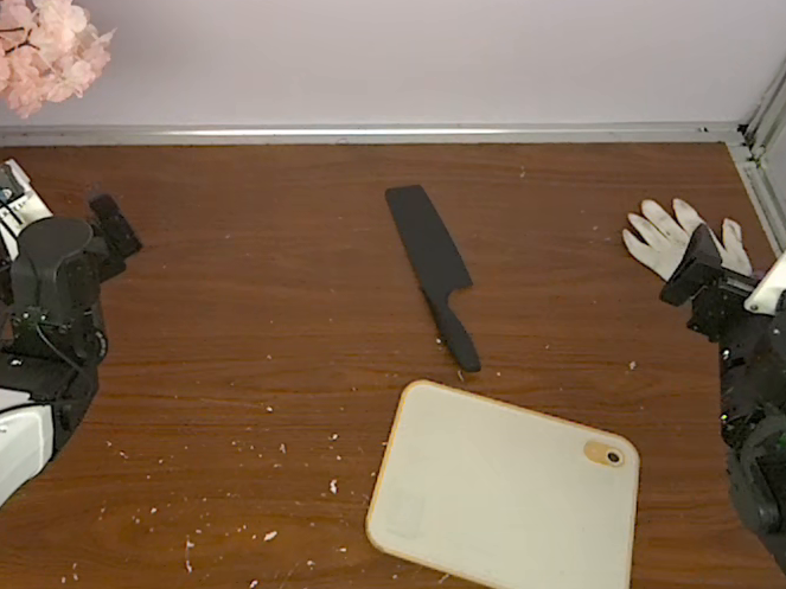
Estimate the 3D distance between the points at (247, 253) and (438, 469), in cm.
36.3
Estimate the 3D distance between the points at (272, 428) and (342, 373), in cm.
10.4
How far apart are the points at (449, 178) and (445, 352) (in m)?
0.291
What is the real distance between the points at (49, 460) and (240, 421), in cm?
36.1
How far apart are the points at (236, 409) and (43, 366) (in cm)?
35.9
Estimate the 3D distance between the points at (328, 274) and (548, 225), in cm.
30.4
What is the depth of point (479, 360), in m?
0.993
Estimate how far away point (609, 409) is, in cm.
96.9
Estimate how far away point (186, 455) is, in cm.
93.2
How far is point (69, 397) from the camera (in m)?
0.635
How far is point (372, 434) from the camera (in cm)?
94.2
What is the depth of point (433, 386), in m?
0.974
